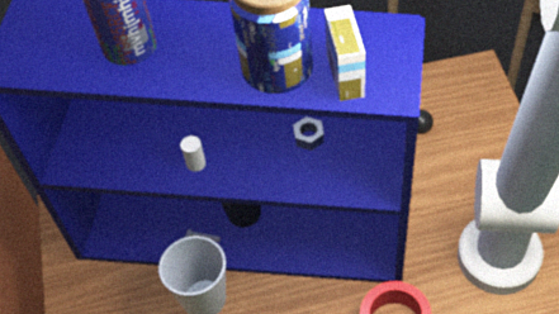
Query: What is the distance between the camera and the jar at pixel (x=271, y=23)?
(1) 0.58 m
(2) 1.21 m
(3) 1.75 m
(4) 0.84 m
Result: (4)
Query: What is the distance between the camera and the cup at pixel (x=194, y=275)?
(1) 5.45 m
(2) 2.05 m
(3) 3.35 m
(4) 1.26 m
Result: (4)
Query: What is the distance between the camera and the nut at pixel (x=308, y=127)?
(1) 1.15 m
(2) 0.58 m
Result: (1)
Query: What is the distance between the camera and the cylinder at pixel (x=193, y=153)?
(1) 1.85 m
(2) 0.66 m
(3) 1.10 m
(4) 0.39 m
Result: (3)
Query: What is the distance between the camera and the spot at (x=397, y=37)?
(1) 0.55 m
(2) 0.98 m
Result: (2)
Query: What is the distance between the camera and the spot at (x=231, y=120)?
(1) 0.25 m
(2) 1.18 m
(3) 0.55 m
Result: (2)
